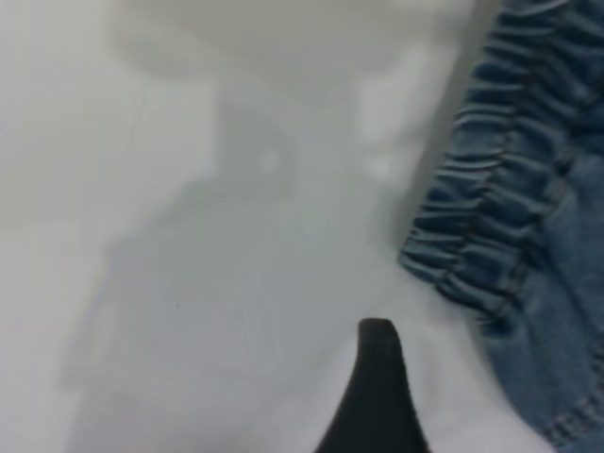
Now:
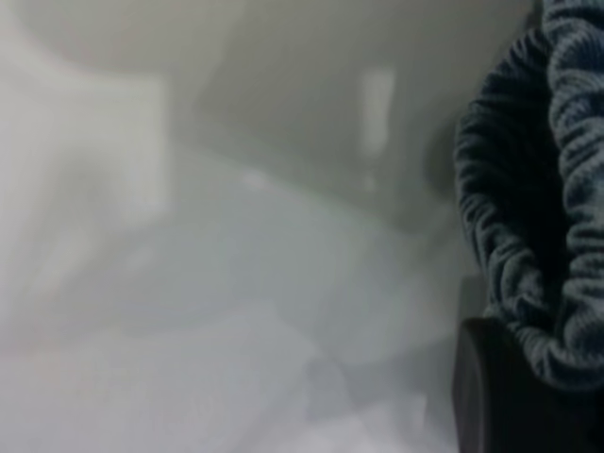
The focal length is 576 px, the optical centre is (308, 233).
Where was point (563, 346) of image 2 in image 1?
on the gripper
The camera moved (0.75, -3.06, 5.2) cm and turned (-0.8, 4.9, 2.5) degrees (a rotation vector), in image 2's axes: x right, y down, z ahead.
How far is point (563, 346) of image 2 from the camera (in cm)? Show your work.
In image 1: it moves with the camera, so can't triangulate
Depth ≈ 10.5 cm
